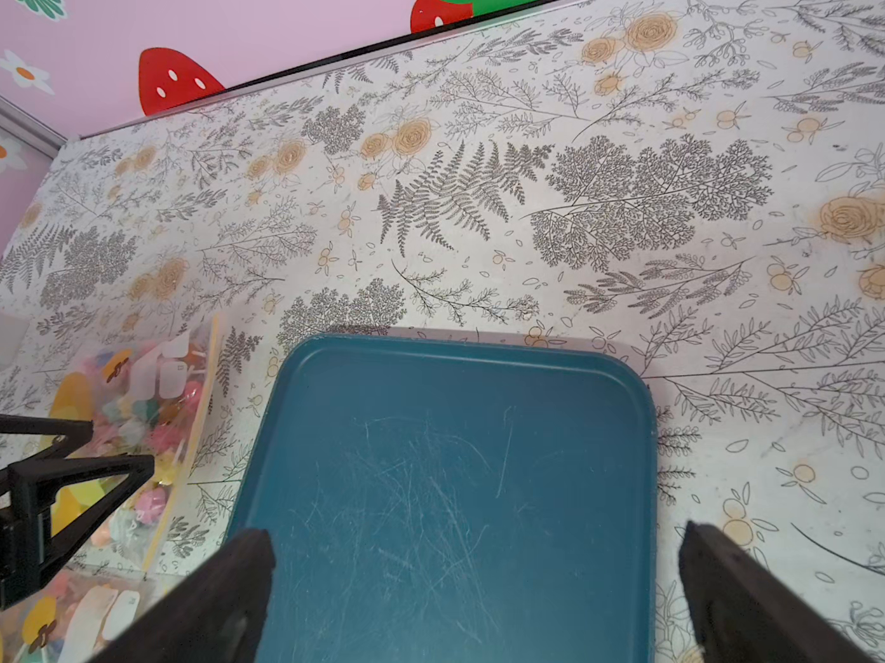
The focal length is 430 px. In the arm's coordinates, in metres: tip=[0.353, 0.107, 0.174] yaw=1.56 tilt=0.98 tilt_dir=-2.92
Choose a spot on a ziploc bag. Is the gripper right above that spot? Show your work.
Ziploc bag: at (136, 387)
Where the gripper would land: (572, 551)
Error right in the picture ≈ -0.330 m
Error up in the picture ≈ 0.106 m
Picture right, in the arm's axes = (cos(yaw), sin(yaw)) = (cos(1.56), sin(1.56)) = (0.011, 1.000)
Picture up, in the arm's axes = (-sin(yaw), cos(yaw)) = (-1.000, 0.011)
Move = error right × picture right + error up × picture up = -0.330 × (0.011, 1.000) + 0.106 × (-1.000, 0.011) = (-0.110, -0.329) m
Goal = tip + move = (0.353, 0.107) + (-0.110, -0.329) = (0.243, -0.222) m
Length of the move = √((-0.110)² + (-0.329)²) = 0.347 m
Lined up (within 0.02 m)? 0.347 ≥ 0.02, so no
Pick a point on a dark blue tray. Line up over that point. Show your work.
Dark blue tray: at (450, 485)
Where the gripper would land: (572, 551)
Error right in the picture ≈ -0.069 m
Error up in the picture ≈ 0.033 m
Picture right, in the arm's axes = (cos(yaw), sin(yaw)) = (cos(1.56), sin(1.56)) = (0.011, 1.000)
Picture up, in the arm's axes = (-sin(yaw), cos(yaw)) = (-1.000, 0.011)
Move = error right × picture right + error up × picture up = -0.069 × (0.011, 1.000) + 0.033 × (-1.000, 0.011) = (-0.034, -0.069) m
Goal = tip + move = (0.353, 0.107) + (-0.034, -0.069) = (0.319, 0.038) m
Length of the move = √((-0.034)² + (-0.069)²) = 0.077 m
Lined up already (within 0.02 m)? 0.077 ≥ 0.02, so no
